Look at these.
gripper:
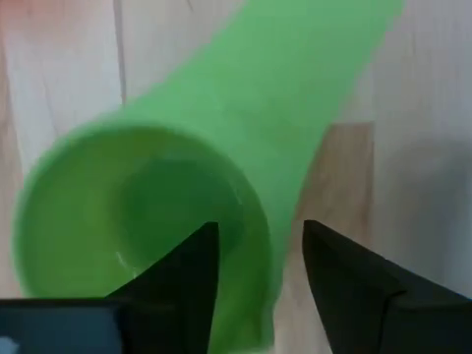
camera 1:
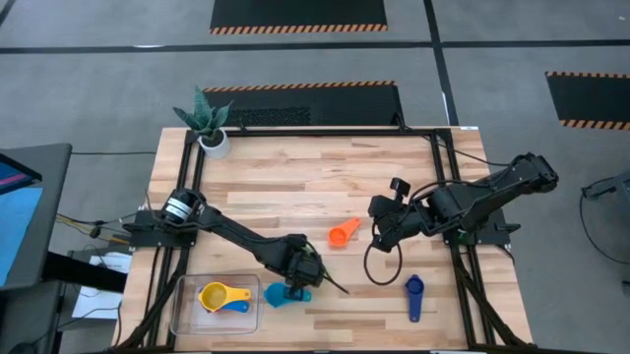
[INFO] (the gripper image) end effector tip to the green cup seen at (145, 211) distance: 1.7 inches
